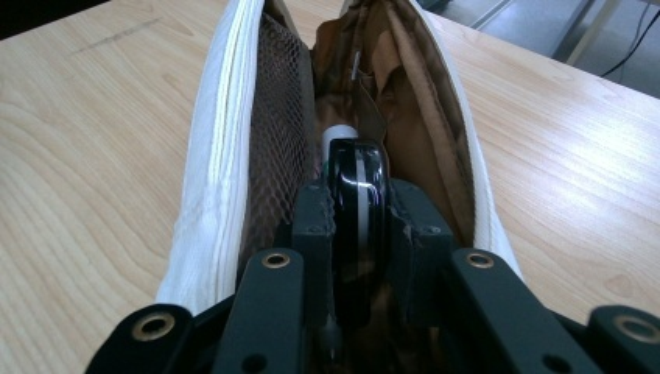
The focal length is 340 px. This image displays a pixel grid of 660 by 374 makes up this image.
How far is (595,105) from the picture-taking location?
0.874 ft

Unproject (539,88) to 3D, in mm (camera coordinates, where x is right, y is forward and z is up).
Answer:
(174, 279, 82)

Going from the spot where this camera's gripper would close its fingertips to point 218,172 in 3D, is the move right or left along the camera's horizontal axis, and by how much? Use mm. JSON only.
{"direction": "left", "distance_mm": 39}

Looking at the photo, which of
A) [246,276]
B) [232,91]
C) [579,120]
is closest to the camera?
[246,276]

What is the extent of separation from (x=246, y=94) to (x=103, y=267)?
0.143 meters

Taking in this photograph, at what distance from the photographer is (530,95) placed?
27.3 centimetres

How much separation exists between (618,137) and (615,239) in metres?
0.093

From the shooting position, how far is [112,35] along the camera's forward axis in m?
0.327

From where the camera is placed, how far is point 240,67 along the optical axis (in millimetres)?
119

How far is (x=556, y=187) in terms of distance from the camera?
0.218 metres

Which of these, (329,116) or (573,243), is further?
(329,116)

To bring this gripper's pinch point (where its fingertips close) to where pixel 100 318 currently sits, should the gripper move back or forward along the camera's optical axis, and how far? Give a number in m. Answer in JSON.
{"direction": "forward", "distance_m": 0.056}

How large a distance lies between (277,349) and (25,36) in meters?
0.431

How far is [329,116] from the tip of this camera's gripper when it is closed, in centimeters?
15.0

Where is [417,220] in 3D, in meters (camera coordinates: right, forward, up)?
(0.021, 0.081, -0.008)

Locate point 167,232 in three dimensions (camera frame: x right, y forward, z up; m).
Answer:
(-0.095, 0.198, -0.027)

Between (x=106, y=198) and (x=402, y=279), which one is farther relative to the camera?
(x=106, y=198)

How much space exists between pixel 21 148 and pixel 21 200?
5.0cm

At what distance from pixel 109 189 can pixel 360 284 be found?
0.197 m

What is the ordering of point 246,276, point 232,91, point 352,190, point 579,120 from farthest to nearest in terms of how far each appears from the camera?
point 579,120, point 232,91, point 352,190, point 246,276

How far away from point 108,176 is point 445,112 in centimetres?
22.0

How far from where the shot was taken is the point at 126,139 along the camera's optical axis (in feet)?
0.798

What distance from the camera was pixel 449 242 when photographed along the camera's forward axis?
75mm

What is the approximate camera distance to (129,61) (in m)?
0.300

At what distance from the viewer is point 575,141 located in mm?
243

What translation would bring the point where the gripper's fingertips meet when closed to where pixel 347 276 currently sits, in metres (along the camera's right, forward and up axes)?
(-0.004, -0.021, -0.018)

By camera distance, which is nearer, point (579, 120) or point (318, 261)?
point (318, 261)
